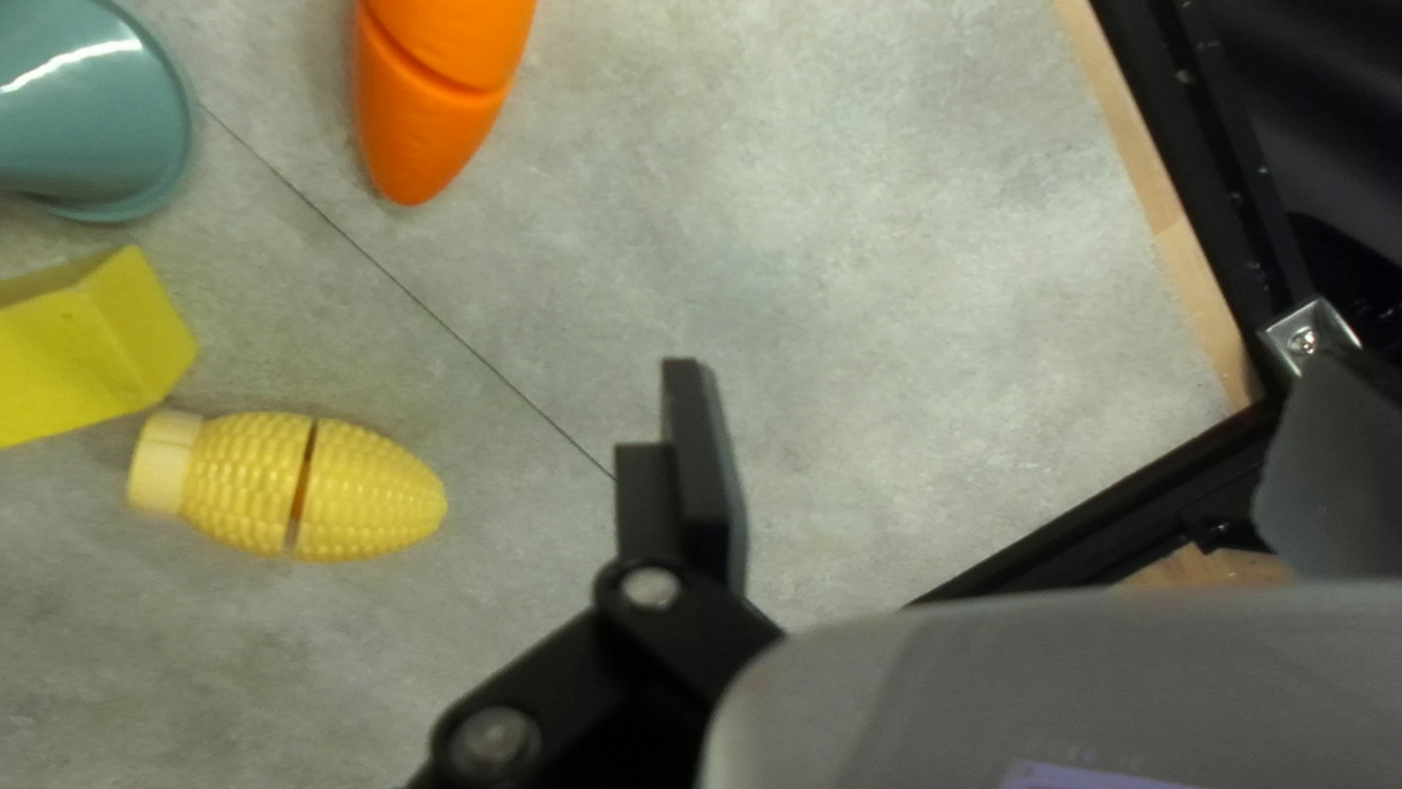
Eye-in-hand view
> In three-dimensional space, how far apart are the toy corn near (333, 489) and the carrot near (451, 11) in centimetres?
12.1 cm
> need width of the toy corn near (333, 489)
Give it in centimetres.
3.5 cm
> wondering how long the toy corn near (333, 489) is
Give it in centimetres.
7.7 cm
